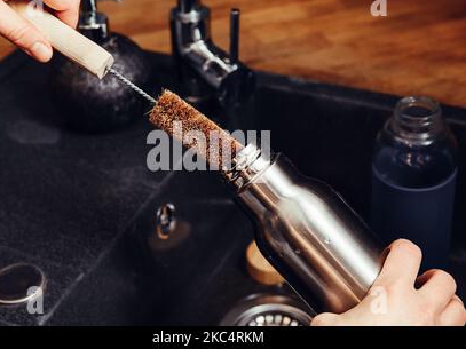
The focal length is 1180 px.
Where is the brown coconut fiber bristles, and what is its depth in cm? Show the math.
Position in the image: (194, 123)
Edges: (157, 103), (231, 158)
Size in the image = √((231 − 157)² + (158 − 103)²) = 92 px
Actual size ≈ 8.4 cm
Distance = focal length × actual size / size in the image = 1180 × 8.4 / 92 = 107.7 cm
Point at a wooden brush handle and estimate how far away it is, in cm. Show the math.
Position in the image: (65, 39)
Edges: (12, 0), (108, 69)
Size in the image = √((108 − 12)² + (69 − 0)²) = 118 px
Actual size ≈ 11.0 cm
Distance = focal length × actual size / size in the image = 1180 × 11.0 / 118 = 110.0 cm
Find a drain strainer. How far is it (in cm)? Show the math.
Position in the image: (267, 312)
Edges: (223, 318), (308, 314)
Size in the image = √((308 − 223)² + (318 − 314)²) = 85 px
Actual size ≈ 10.1 cm
Distance = focal length × actual size / size in the image = 1180 × 10.1 / 85 = 140.2 cm
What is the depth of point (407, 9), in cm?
161.2
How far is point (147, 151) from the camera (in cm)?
139.6
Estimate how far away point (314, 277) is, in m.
1.094
